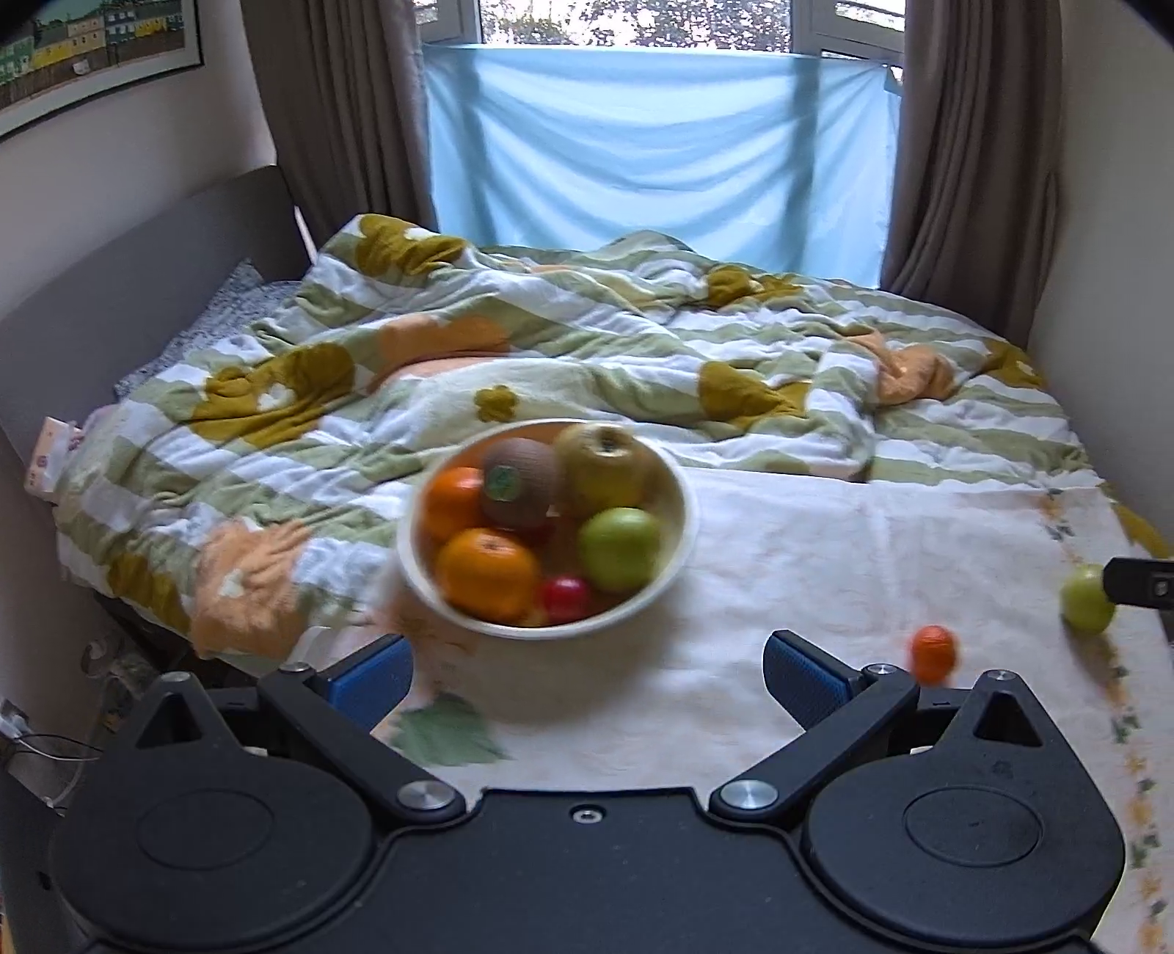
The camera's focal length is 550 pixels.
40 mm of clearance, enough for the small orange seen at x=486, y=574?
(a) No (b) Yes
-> a
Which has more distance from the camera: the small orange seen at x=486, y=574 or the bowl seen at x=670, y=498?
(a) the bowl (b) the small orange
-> a
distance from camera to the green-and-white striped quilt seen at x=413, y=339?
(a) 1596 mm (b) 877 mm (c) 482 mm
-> b
